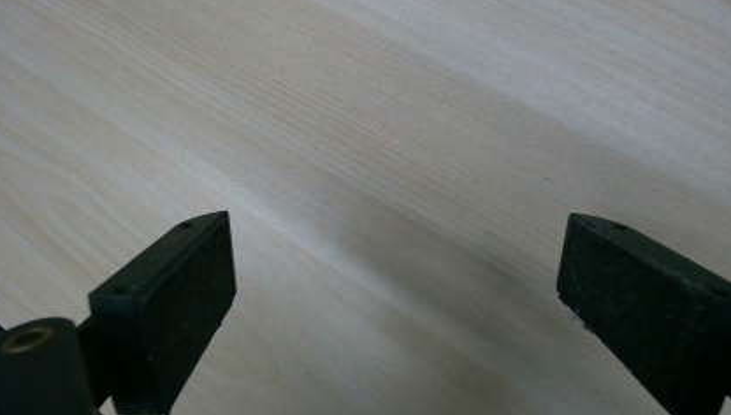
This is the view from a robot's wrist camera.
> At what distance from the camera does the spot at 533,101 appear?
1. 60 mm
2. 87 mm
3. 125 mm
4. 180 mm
3
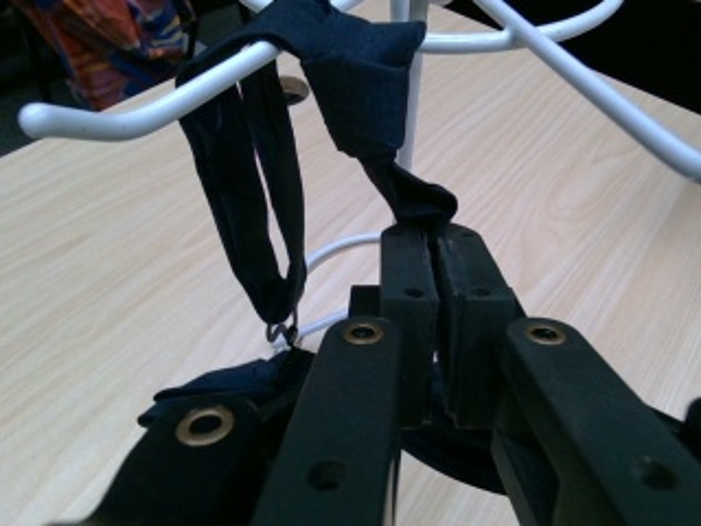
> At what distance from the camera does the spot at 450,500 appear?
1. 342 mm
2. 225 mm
2
